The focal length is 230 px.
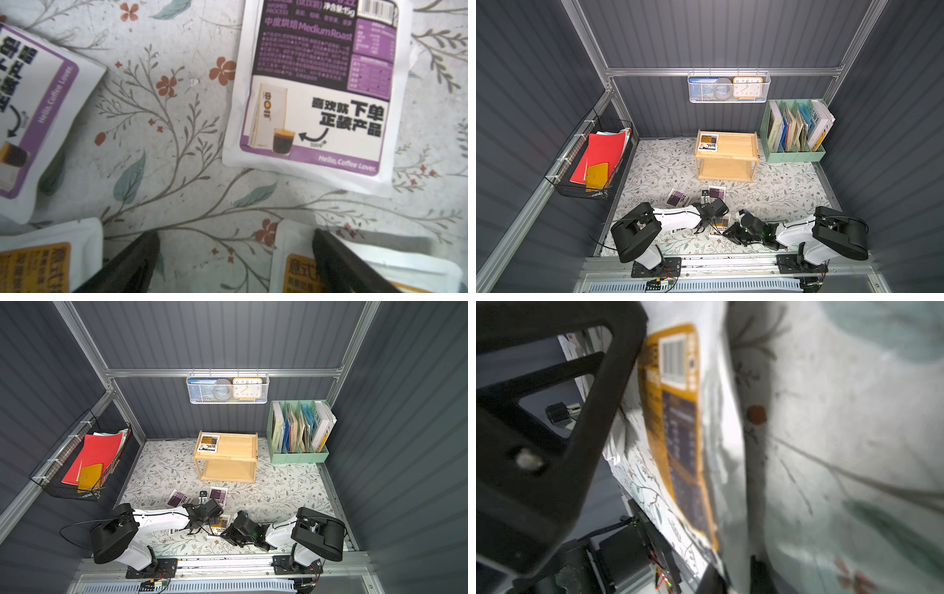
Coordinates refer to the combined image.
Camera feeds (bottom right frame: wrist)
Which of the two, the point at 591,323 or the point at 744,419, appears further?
the point at 591,323

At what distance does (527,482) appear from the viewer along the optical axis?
7.6cm

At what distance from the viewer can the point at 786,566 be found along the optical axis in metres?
0.078

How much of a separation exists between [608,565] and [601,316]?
332mm

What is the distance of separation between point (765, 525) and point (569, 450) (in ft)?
0.230

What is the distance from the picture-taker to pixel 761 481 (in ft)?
0.239

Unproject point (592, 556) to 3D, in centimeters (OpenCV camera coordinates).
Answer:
(-15.4, 13.6, 34.1)

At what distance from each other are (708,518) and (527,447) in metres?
0.060

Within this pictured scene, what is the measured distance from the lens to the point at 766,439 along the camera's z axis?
0.209ft

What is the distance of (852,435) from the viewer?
42 millimetres

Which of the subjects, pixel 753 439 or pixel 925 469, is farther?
pixel 753 439

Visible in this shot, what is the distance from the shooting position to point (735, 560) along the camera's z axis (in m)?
0.079

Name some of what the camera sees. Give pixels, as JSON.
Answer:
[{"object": "yellow-orange-label white coffee pouch", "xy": [683, 423]}]

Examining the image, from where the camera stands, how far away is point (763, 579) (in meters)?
0.079

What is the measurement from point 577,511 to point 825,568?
0.077 m

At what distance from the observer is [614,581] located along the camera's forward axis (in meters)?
0.344

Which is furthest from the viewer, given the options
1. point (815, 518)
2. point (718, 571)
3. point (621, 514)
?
point (621, 514)

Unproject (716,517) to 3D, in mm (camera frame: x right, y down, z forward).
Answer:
(3, 21, 76)
